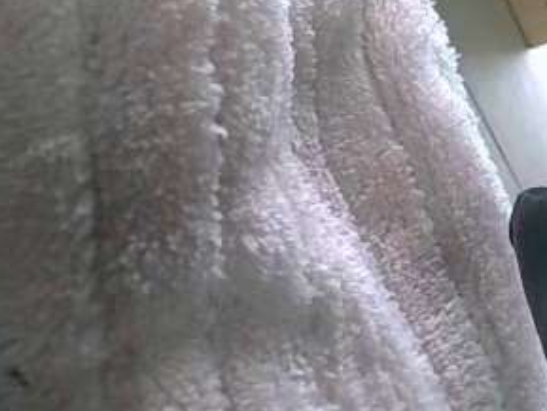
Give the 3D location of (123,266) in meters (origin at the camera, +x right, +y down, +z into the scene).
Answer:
(-0.012, 0.005, 0.060)

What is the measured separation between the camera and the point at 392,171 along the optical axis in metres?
0.11

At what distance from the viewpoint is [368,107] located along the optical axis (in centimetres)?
10.8

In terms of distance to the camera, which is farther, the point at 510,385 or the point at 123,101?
the point at 510,385

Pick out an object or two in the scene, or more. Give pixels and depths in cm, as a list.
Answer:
- towel (194, 125): 6.0 cm

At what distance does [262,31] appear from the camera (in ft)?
0.21

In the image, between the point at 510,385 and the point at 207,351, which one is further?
the point at 510,385

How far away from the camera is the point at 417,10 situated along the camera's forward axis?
11.8 centimetres

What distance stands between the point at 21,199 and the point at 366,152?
2.27 inches

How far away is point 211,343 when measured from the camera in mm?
62

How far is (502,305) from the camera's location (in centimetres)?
11.1

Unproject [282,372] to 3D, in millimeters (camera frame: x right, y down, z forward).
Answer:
(1, 14, 66)

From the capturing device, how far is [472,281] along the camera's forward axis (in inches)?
4.33

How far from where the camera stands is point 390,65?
0.370 feet

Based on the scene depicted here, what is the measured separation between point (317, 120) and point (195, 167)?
0.136 feet
